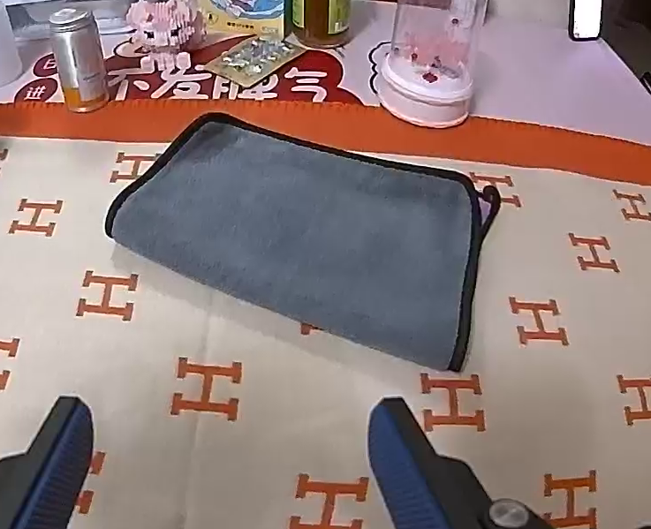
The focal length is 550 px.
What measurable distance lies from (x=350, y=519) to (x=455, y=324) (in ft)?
0.501

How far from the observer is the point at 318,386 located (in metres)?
0.370

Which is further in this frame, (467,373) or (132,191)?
(132,191)

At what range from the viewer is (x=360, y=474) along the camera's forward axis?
33.3 centimetres

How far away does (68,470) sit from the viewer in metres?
0.097

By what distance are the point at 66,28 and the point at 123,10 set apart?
0.619 feet

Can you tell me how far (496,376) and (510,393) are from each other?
0.056ft

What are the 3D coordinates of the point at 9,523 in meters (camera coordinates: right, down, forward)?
(-0.051, 0.044, 0.072)

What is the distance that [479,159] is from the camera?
53.7cm

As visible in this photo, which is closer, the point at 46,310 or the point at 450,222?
the point at 46,310

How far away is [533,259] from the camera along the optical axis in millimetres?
461

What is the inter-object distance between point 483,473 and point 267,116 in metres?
0.400

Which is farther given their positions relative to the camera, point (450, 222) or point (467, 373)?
point (450, 222)

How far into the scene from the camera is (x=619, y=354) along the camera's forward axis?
1.333 feet

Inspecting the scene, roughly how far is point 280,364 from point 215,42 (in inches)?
17.88

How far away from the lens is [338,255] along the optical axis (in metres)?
0.428

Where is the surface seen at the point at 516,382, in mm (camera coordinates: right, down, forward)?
(146, 87, 385)

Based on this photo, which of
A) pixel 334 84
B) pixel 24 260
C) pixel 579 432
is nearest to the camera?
pixel 579 432

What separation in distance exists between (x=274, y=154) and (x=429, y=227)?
0.161m

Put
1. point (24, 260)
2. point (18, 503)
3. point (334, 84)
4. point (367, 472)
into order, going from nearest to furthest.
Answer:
point (18, 503) → point (367, 472) → point (24, 260) → point (334, 84)

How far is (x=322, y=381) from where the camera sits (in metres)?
0.372

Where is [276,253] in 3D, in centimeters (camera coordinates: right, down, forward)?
(-3.8, -0.8, 42.2)

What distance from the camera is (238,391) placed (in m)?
0.361
